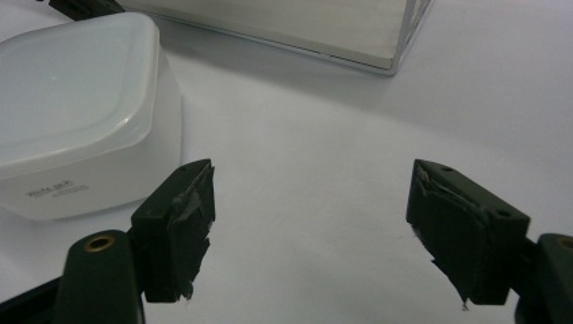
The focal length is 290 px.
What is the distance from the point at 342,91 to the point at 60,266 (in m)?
0.219

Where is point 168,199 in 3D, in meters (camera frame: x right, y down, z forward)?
(-0.029, 0.009, 0.073)

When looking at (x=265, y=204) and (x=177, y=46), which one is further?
(x=177, y=46)

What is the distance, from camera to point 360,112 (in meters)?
0.216

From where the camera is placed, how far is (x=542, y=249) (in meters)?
0.061

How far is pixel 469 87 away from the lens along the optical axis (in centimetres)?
22.1

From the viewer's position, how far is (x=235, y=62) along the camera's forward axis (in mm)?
264

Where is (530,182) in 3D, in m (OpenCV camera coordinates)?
(0.146, 0.013, 0.174)

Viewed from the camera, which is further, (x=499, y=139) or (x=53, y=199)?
(x=499, y=139)

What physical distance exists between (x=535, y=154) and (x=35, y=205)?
29.9cm

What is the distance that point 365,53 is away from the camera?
231 millimetres

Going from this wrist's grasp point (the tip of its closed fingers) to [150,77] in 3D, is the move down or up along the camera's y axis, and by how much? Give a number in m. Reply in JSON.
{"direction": "up", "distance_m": 0.053}

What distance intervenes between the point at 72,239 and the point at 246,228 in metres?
0.108

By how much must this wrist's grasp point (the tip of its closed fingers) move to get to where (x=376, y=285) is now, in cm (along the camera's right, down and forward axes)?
(3.7, 5.7, 3.6)

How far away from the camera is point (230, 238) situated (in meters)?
0.171

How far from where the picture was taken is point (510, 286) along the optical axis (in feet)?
0.221

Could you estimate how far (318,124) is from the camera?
213mm

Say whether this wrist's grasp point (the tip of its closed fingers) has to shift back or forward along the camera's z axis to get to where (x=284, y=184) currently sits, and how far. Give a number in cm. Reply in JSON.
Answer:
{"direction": "forward", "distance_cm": 7.6}

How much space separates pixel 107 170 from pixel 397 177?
167 mm

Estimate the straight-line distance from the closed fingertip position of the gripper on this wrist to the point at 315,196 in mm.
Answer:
71

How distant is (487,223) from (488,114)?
17.6cm

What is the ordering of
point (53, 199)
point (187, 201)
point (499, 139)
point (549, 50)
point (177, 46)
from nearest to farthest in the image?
1. point (187, 201)
2. point (53, 199)
3. point (499, 139)
4. point (549, 50)
5. point (177, 46)

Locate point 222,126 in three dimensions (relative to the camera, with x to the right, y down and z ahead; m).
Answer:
(-0.048, -0.027, 0.221)

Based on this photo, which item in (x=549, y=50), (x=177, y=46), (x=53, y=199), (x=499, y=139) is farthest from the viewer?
(x=177, y=46)

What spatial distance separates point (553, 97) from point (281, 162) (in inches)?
7.83

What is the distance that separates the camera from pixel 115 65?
16.8cm
